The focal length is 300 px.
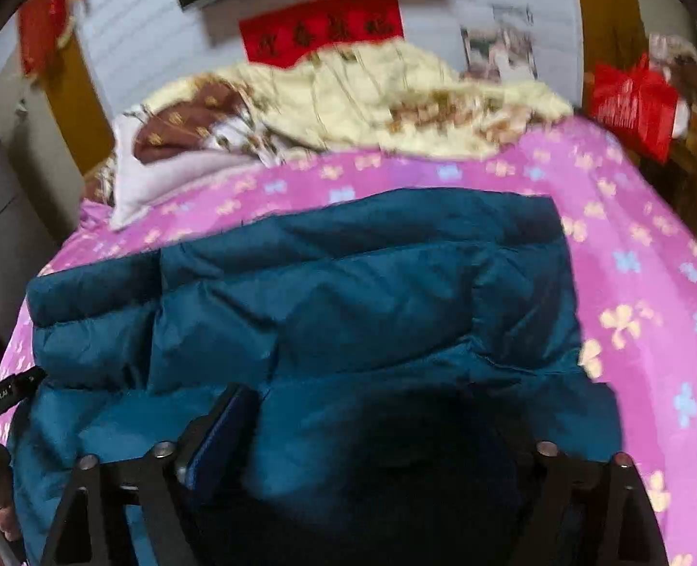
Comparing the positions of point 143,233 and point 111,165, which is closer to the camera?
point 143,233

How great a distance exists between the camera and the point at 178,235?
0.428 metres

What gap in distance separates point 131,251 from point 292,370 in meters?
0.496

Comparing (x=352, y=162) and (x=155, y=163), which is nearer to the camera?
(x=352, y=162)

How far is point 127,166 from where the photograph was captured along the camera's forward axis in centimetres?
54.7

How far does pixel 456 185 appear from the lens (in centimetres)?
36.5

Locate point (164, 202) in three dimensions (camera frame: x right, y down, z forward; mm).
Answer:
(-411, -190, 565)

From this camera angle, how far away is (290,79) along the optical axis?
0.685 metres

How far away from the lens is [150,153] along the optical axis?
51.0 cm

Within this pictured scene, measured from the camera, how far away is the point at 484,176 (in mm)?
374

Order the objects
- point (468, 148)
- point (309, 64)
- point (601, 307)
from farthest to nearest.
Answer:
point (309, 64), point (468, 148), point (601, 307)

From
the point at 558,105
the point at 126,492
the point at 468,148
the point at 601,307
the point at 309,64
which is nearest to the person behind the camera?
the point at 126,492

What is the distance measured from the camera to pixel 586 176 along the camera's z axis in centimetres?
34.1

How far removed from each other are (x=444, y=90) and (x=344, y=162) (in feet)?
1.226

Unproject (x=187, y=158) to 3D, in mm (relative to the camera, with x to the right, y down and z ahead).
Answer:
(-347, -279, 544)

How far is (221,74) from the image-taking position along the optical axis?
583mm

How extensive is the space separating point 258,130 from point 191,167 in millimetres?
168

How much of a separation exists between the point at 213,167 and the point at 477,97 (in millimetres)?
600

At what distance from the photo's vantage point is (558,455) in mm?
57

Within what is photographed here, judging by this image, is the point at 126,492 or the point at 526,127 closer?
the point at 126,492

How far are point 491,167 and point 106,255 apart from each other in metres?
0.731

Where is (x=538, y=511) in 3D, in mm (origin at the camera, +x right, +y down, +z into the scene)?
(42, 48, 40)

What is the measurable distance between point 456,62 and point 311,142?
619 millimetres
